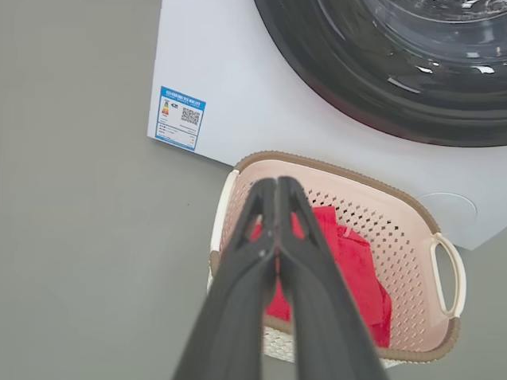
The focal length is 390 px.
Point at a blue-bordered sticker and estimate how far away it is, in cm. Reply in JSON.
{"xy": [178, 109], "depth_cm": 62.1}
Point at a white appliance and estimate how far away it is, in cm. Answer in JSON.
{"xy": [235, 107], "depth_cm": 59.2}
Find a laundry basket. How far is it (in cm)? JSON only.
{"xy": [388, 217], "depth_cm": 59.9}
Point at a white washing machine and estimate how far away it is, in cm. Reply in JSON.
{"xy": [440, 16], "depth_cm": 46.2}
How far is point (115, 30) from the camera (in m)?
0.90
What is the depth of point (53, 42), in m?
0.81
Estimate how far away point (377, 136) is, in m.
0.57
